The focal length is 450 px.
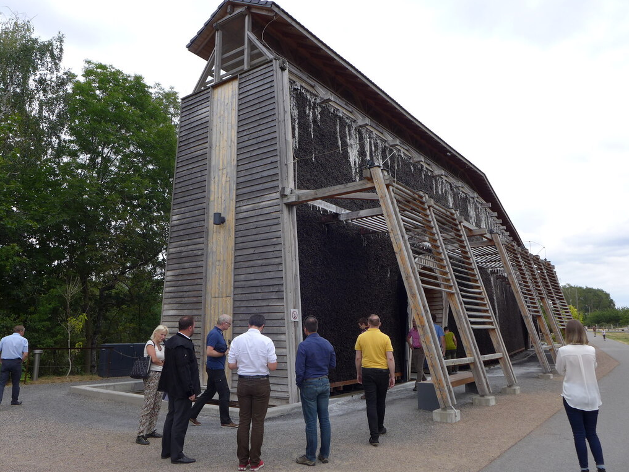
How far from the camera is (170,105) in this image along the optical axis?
2218 centimetres

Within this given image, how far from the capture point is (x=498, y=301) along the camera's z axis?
63.1 ft

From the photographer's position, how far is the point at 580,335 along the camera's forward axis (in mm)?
4291

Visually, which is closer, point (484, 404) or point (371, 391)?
point (371, 391)

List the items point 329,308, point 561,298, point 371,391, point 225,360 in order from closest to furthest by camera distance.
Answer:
1. point 371,391
2. point 225,360
3. point 329,308
4. point 561,298

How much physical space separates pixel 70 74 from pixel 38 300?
10974 mm

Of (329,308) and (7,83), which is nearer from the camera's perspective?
(329,308)

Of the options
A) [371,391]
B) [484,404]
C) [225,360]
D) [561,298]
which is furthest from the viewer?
[561,298]

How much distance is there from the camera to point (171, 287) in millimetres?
10583

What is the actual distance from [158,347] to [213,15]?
9.12 m

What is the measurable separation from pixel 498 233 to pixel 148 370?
30.3 feet

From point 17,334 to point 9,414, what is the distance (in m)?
1.45

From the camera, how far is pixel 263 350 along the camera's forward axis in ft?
15.1

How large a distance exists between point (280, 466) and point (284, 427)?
6.08ft

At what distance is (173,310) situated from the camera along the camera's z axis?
34.1ft

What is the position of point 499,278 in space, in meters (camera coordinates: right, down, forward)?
(8.22, 1.89, 19.97)

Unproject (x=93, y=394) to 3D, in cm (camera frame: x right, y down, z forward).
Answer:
(-476, 341, 951)

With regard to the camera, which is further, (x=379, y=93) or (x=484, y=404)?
(x=379, y=93)

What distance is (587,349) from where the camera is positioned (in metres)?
4.18

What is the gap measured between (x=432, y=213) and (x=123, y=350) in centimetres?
1228

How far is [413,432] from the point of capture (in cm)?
590

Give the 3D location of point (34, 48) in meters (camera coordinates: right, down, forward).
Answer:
(-12.50, -8.39, 19.71)

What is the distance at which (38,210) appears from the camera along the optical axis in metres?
15.6
